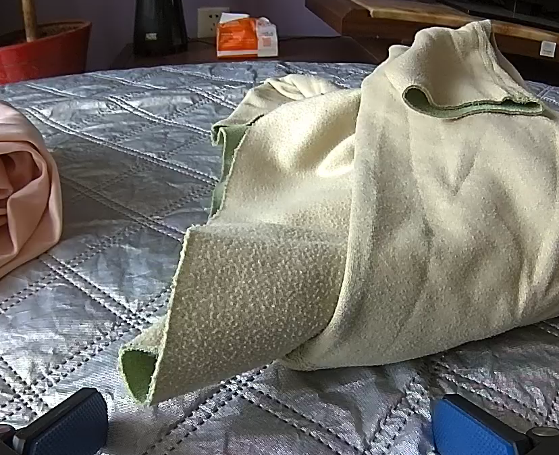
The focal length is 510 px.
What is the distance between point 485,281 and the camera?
5.55 inches

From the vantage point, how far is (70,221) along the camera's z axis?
8.74 inches

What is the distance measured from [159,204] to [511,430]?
0.183 metres

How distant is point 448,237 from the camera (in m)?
0.147

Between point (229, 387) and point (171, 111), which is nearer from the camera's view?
point (229, 387)

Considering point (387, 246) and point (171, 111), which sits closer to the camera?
point (387, 246)

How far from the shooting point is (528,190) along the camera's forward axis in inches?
6.55

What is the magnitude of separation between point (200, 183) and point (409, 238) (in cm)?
13.7

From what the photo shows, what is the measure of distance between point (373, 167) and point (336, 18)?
806mm

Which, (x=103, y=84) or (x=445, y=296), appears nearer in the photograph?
(x=445, y=296)

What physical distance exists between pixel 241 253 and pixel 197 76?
315mm

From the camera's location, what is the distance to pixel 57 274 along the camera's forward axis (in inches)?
7.40

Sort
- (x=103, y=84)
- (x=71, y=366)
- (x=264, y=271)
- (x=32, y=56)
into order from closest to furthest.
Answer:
(x=264, y=271) → (x=71, y=366) → (x=103, y=84) → (x=32, y=56)

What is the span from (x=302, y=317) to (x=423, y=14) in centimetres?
85.5

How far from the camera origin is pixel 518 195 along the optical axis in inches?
6.53

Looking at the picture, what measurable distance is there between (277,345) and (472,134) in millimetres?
118

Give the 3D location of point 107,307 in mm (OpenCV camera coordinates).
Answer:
(-62, 28, 173)

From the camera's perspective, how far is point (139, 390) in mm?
122

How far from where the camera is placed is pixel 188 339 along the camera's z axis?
0.383 feet

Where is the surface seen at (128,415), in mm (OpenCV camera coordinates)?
(-44, 53, 134)

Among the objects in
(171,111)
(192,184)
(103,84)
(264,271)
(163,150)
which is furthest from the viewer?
(103,84)

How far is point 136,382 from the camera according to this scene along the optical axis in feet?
0.399

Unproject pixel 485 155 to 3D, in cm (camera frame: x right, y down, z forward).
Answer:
(7.7, -2.8, 17.9)
